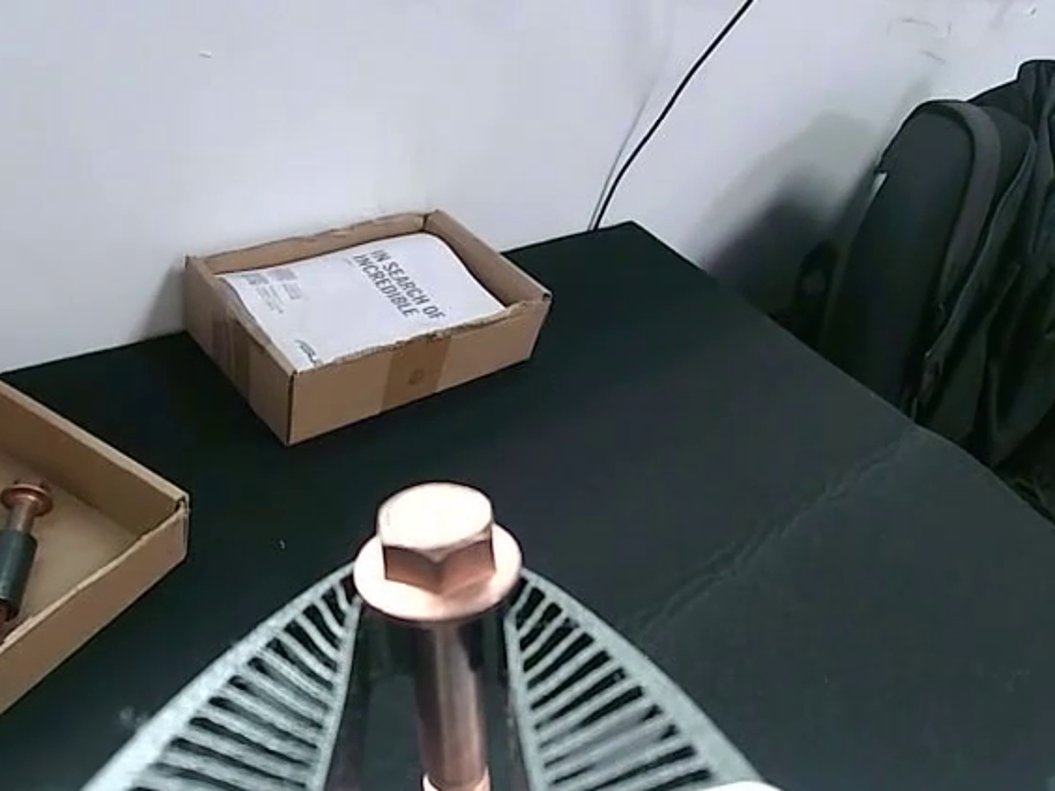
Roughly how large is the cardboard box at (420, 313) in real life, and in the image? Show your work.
Physical span ≈ 20.3 cm
Endpoints: (211, 356), (544, 288)
Span in the image = sqrt((544 - 211)^2 + (356 - 288)^2) = 340 px
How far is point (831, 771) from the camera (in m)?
0.40
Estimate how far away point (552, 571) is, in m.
0.44
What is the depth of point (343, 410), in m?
0.46
